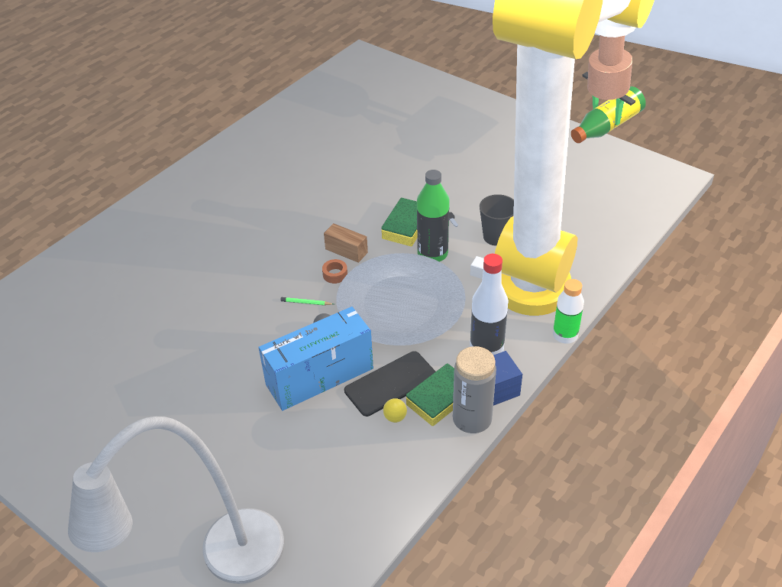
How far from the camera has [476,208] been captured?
1.92 m

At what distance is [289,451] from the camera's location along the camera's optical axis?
1498 millimetres

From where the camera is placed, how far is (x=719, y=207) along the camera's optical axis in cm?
317.2

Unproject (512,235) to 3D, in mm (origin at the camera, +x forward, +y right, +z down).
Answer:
(1644, 217, -104)

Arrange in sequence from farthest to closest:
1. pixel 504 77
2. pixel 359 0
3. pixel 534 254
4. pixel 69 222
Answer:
pixel 359 0
pixel 504 77
pixel 69 222
pixel 534 254

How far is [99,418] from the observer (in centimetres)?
155.6

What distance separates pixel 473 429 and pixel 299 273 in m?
0.51

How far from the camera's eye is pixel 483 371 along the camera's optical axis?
4.623ft

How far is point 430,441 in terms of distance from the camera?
1504 mm

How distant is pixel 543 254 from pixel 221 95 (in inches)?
96.56

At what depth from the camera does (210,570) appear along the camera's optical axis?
4.406 feet

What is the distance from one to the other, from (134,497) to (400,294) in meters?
0.61

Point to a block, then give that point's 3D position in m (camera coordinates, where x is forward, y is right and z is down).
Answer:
(346,242), at (1.788, -0.087, -0.099)

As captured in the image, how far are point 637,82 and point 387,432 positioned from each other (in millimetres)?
2671

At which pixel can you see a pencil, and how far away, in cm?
[305,301], 172.9 cm

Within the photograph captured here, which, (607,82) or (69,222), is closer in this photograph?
(607,82)

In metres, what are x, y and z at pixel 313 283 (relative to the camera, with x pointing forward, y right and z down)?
(1.771, -0.150, -0.018)

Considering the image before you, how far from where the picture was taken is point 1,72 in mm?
3918
